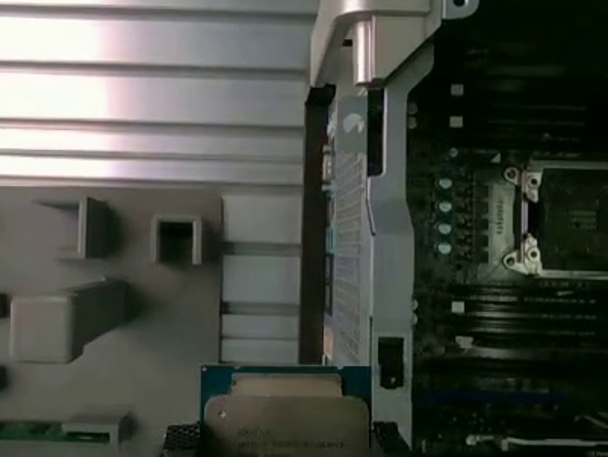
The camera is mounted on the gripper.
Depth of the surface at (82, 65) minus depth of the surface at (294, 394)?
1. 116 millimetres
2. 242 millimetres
2
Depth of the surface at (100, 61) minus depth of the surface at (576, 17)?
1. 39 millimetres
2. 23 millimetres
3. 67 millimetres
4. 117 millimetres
4
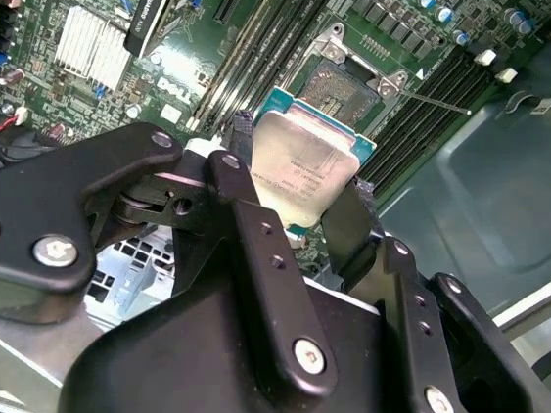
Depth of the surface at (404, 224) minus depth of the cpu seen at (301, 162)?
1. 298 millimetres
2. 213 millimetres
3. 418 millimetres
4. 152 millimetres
4
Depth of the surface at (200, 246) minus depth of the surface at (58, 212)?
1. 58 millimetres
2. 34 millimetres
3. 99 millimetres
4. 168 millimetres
2
